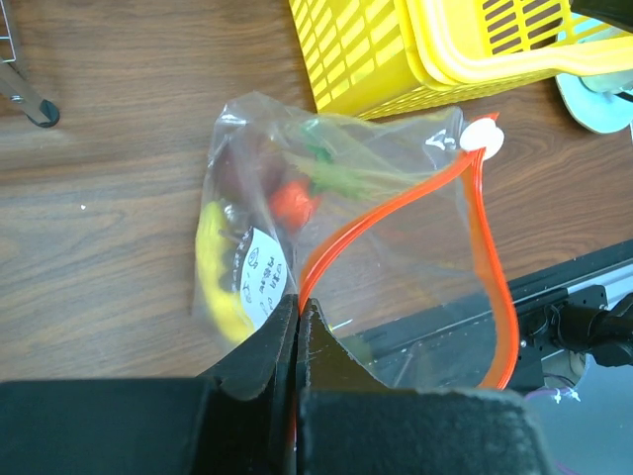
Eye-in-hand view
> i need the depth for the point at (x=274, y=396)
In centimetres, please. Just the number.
6.4
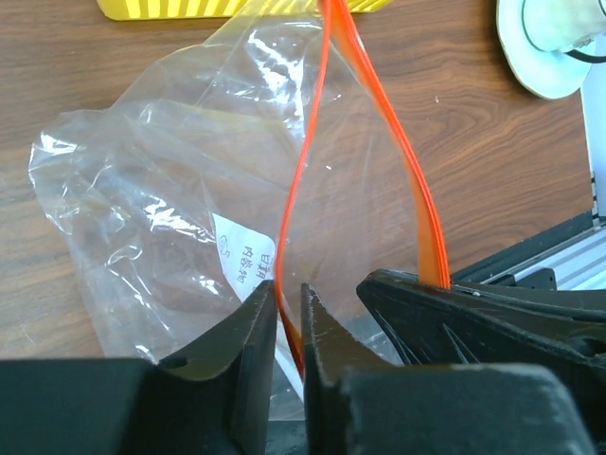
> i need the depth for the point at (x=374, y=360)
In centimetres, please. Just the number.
8.2
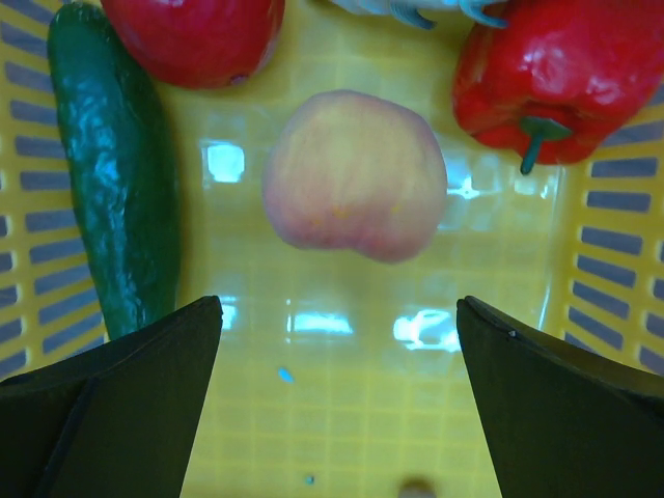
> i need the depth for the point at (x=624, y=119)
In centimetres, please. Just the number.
15.4
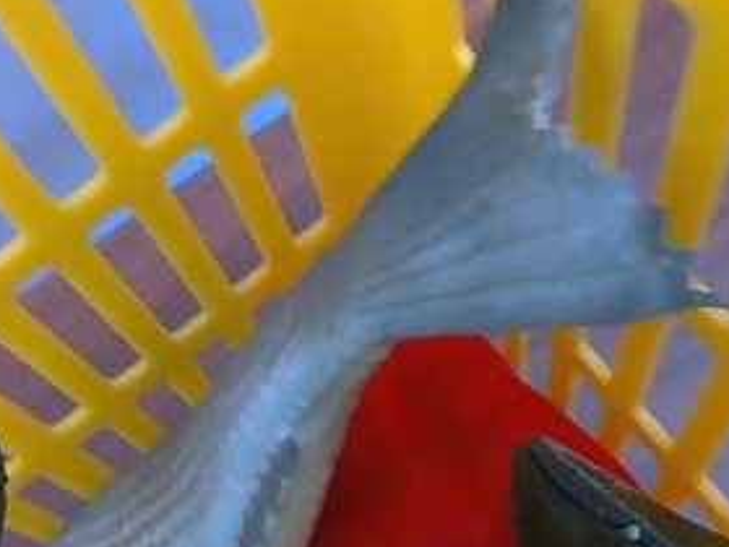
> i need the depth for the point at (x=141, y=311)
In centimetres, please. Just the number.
17.5
